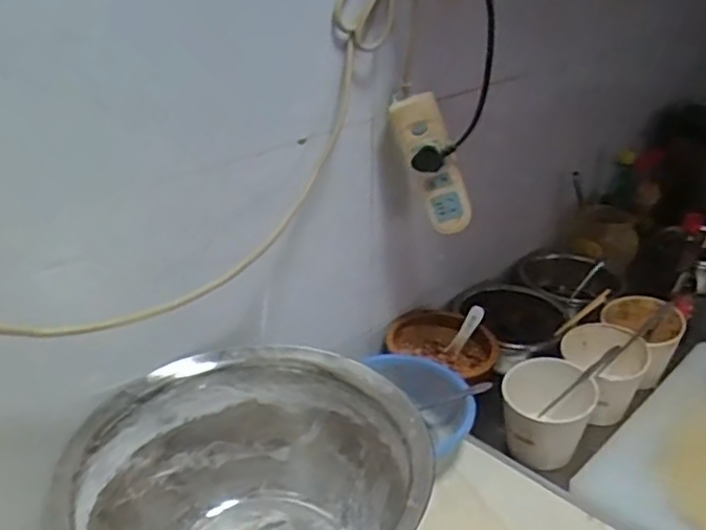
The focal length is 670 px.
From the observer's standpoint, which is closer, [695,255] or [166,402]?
[166,402]

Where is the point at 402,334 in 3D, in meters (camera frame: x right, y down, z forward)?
(0.072, 0.101, 0.973)

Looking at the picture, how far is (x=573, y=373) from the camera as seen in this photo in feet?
2.857

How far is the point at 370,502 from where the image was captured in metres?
0.681

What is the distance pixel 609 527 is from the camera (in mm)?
691

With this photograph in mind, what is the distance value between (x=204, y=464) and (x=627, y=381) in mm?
556

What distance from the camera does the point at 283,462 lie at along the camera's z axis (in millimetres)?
731

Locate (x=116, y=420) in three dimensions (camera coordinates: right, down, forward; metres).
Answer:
(-0.219, 0.145, 0.622)

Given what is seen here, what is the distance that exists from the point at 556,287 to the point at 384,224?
0.416 meters

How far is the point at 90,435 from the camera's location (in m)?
0.597

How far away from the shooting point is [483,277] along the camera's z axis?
1.137 m

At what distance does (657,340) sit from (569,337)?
0.150m

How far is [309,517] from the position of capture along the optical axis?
0.701 m

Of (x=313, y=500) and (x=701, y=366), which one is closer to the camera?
(x=313, y=500)

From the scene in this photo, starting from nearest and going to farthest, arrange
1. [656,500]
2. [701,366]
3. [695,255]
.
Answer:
[656,500] → [701,366] → [695,255]

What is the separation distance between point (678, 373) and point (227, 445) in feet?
2.153

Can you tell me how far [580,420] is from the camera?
2.629 feet

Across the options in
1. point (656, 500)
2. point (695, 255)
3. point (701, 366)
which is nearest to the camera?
point (656, 500)

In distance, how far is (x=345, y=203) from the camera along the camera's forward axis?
838mm

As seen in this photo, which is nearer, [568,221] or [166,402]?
[166,402]

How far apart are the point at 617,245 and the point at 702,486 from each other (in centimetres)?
51.0

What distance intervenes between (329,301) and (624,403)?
1.395 ft

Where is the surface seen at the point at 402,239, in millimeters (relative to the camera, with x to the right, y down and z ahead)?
(69, -36, 931)
